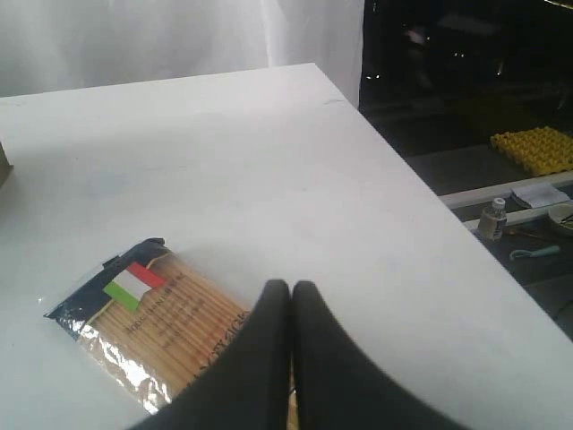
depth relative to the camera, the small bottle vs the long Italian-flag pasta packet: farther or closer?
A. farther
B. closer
A. farther

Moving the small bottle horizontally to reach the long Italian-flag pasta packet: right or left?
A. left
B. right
A. left

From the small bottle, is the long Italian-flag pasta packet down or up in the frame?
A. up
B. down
B. down

